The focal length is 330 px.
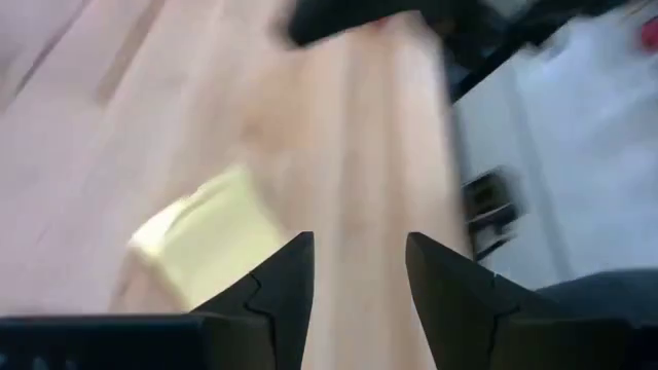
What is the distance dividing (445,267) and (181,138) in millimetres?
249

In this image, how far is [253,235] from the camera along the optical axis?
26.3cm

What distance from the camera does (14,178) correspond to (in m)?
0.200

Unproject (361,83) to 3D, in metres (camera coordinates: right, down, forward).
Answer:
(0.037, -0.133, 0.424)

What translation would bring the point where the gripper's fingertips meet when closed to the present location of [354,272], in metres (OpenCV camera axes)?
(0.010, 0.056, 0.187)

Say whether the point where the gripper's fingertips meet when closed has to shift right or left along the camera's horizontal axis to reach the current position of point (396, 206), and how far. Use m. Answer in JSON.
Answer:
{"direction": "right", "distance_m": 0.060}

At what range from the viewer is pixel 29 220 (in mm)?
194

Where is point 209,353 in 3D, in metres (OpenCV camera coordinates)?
(-0.013, 0.018, 0.035)

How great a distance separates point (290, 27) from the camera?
6.83 inches

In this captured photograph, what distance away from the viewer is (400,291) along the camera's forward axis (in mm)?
314

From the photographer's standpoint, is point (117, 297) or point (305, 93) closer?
point (117, 297)

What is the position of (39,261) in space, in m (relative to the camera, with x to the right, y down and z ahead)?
(-0.167, 0.042, 0.188)

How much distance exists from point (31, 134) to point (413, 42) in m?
0.498

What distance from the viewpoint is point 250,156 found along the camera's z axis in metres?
0.295

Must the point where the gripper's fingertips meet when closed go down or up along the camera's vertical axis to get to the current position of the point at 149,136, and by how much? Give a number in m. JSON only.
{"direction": "up", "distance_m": 0.059}

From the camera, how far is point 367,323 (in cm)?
28.0

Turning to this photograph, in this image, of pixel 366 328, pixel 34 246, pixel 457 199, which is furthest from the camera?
pixel 457 199

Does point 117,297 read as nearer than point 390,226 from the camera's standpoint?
Yes

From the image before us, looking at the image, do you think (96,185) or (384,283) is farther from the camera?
(384,283)

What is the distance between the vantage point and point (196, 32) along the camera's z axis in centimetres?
33.0

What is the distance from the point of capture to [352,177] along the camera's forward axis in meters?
0.348

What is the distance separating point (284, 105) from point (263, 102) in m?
0.023

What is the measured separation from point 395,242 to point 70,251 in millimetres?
263

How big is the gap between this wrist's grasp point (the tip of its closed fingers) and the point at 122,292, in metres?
0.172

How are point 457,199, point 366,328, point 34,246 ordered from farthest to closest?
1. point 457,199
2. point 366,328
3. point 34,246

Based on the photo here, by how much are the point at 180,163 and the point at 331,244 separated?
14.2 cm

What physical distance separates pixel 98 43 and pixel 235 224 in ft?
0.615
